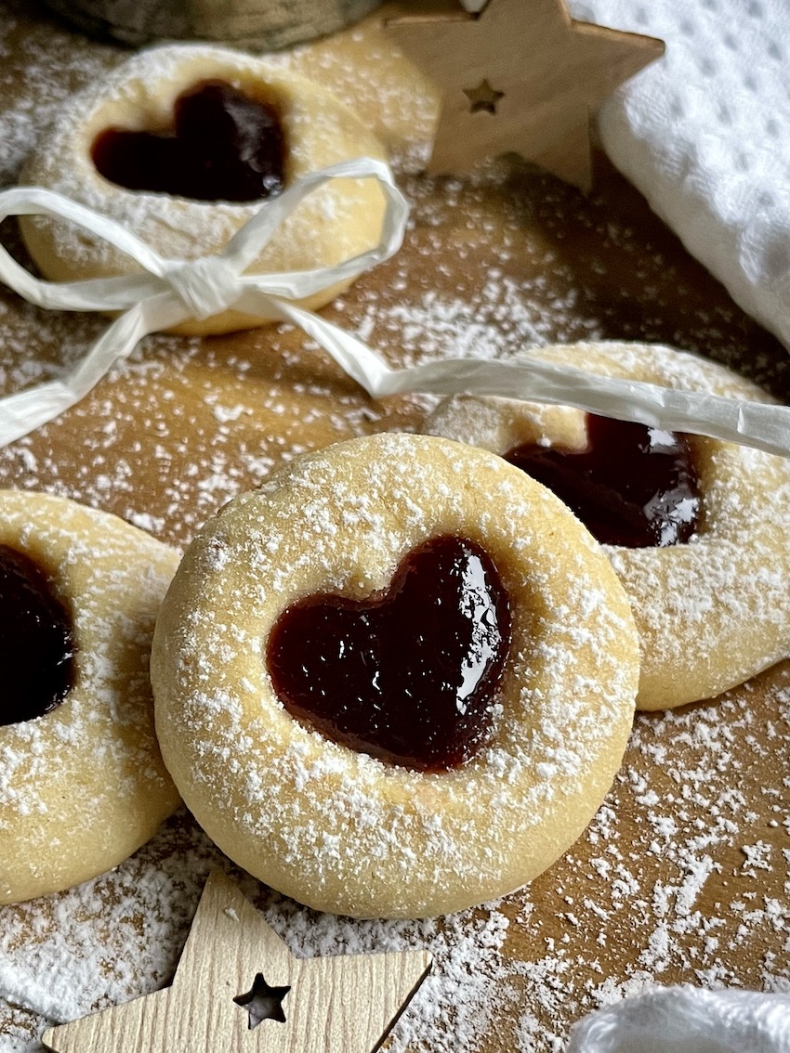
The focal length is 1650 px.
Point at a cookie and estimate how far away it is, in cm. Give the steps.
Pixel: (384, 644)
Edges: (173, 771), (615, 581)
Apparent size = √((615 − 173)² + (771 − 581)²) = 481 px
Actual size ≈ 5.4 cm
Depth = focal length × actual size ÷ apparent size = 1650 × 5.4 ÷ 481 = 18.5 cm
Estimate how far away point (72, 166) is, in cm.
23.2
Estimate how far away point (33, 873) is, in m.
0.183
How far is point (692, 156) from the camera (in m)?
0.238
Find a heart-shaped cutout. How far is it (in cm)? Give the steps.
Pixel: (401, 658)
Edges: (287, 708), (508, 610)
Apparent size = √((508 − 287)² + (708 − 610)²) = 242 px
Actual size ≈ 2.7 cm
Depth = focal length × actual size ÷ apparent size = 1650 × 2.7 ÷ 242 = 18.4 cm
